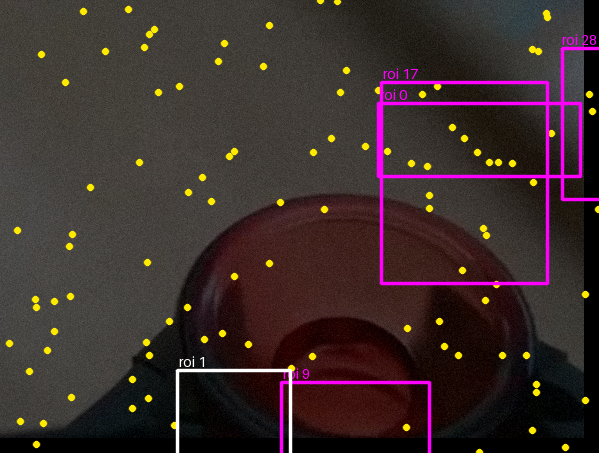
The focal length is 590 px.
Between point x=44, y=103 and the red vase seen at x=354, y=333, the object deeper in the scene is point x=44, y=103.
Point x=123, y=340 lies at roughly 18.3cm from the camera.
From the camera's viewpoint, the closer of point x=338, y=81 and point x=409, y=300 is point x=409, y=300.
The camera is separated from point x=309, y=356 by 10.3cm.
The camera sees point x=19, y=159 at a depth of 19.7cm.
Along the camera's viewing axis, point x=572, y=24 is 25.1cm out.
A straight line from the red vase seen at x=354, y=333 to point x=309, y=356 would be 0.9cm long.
